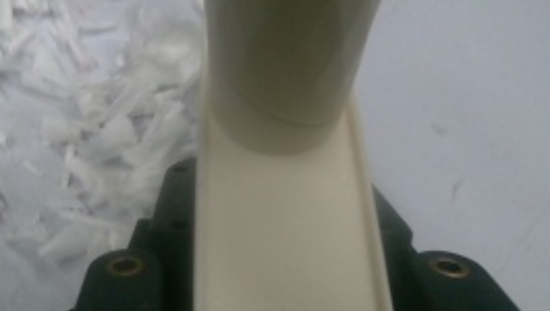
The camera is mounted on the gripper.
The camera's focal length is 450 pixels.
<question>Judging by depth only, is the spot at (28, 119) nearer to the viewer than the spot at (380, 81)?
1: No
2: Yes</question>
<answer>2</answer>
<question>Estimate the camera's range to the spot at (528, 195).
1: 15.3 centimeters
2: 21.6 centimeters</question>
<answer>2</answer>
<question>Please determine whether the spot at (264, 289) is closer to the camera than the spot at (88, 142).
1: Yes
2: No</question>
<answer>1</answer>
